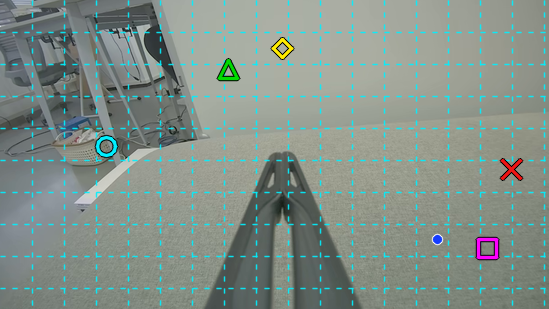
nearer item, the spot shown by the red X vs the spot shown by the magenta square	the spot shown by the magenta square
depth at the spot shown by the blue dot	0.224 meters
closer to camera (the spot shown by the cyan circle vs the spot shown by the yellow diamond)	the spot shown by the yellow diamond
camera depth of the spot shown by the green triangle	0.661 meters
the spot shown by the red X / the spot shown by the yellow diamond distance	0.544 meters
